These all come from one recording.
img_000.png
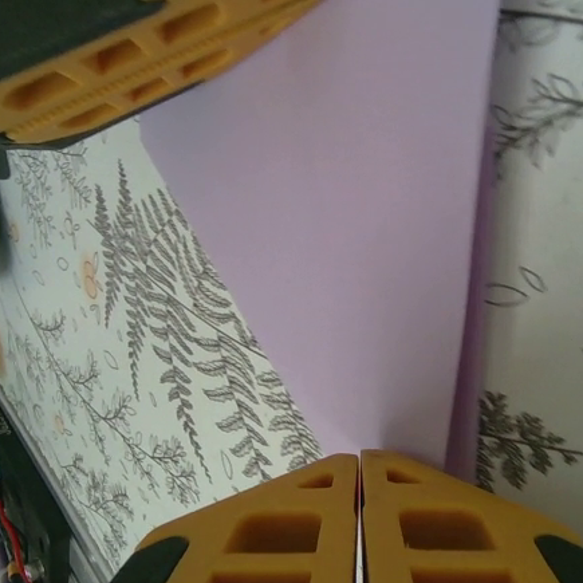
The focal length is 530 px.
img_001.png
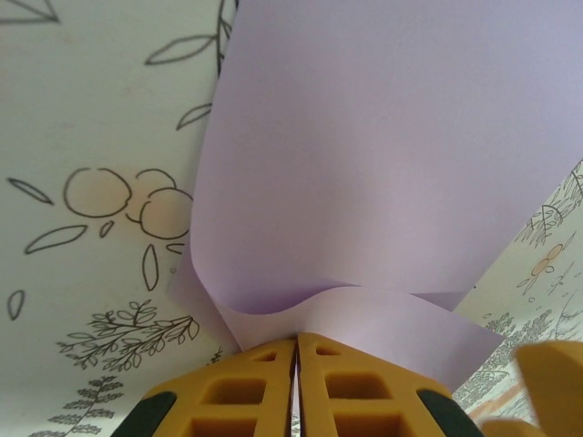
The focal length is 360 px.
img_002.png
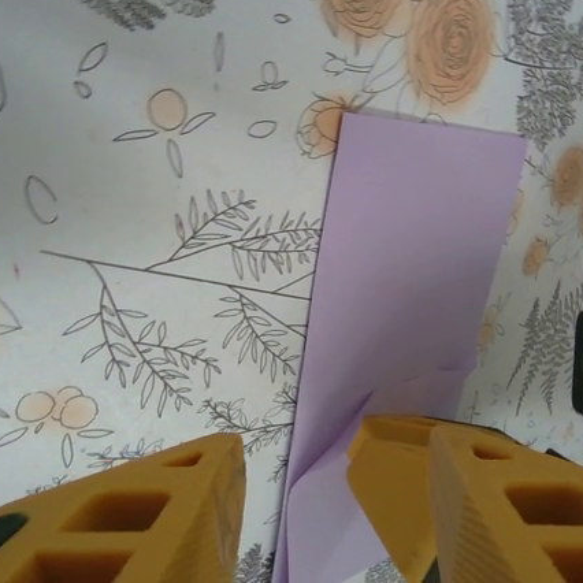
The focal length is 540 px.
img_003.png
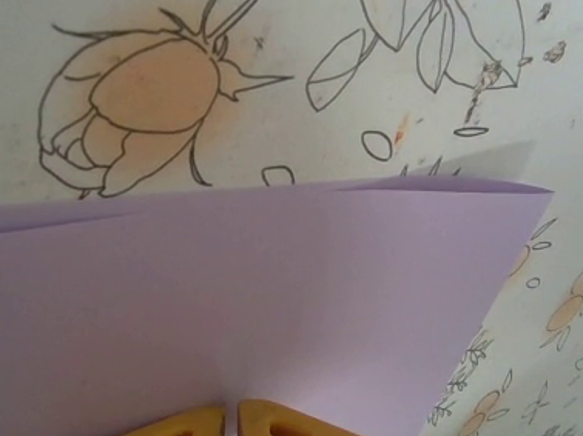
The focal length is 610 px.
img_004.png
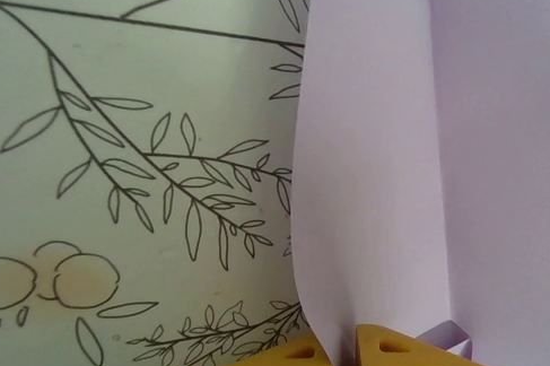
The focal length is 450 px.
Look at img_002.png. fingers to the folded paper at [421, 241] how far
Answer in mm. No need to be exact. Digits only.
112
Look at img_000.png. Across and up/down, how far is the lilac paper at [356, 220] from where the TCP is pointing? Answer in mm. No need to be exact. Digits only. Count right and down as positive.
(-1, -40)
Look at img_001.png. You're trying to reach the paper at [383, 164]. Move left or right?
right
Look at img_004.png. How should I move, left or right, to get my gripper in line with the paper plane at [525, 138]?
right
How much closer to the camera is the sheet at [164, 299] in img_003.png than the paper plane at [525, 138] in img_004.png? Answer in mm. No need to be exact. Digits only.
27
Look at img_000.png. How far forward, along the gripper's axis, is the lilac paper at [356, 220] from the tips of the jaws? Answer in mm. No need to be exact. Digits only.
22
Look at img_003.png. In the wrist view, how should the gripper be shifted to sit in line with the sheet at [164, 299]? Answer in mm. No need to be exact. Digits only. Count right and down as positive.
(-8, -30)
